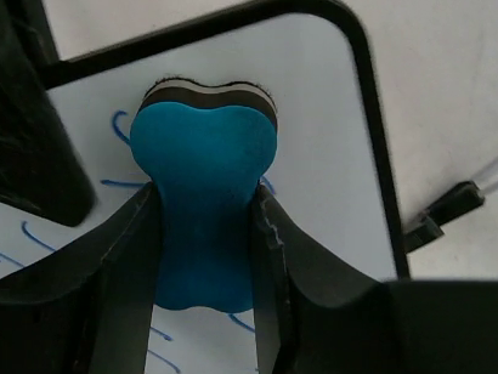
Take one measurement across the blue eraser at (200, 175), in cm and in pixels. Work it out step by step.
True span ≈ 6.5 cm
Endpoints: (189, 308), (208, 86)
Span in pixels = √((208 − 189)² + (308 − 86)²) = 223 px
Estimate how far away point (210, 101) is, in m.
0.122
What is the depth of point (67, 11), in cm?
38.2
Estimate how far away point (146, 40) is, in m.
0.132
